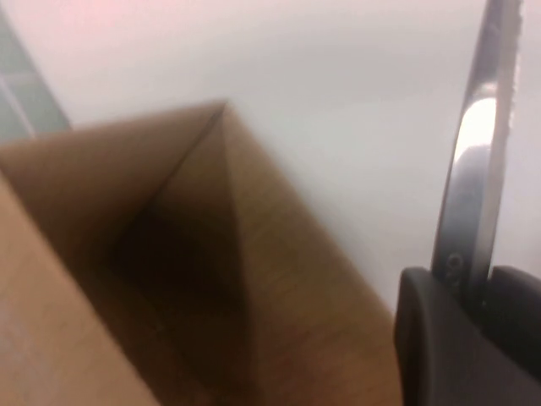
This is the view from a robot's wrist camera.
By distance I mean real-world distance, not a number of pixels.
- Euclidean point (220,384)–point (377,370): 9.3 cm
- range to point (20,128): 32.1 cm
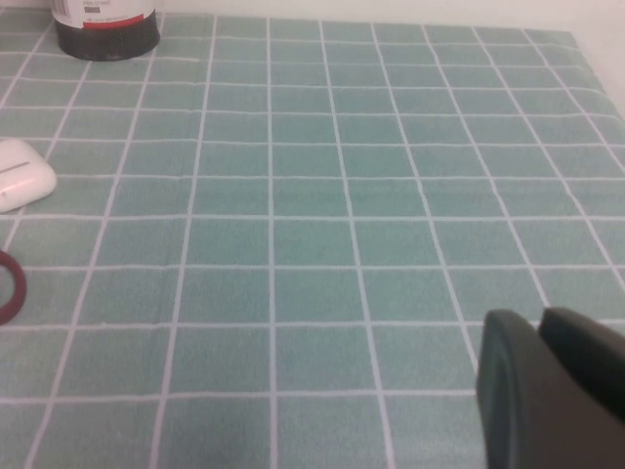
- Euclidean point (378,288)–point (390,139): 14.2 cm
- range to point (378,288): 30.8 cm
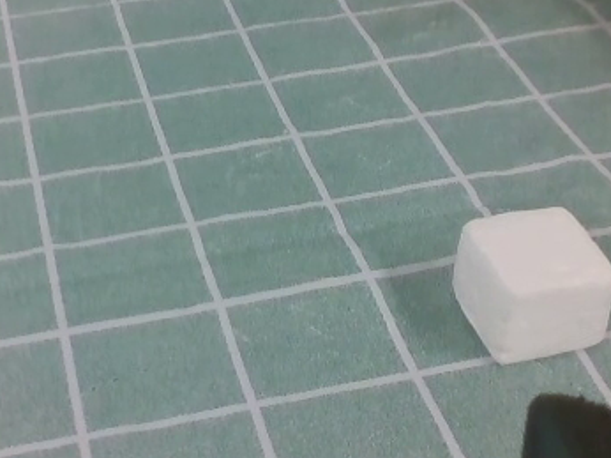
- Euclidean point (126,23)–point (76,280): 16.8 cm
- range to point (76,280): 35.1 cm
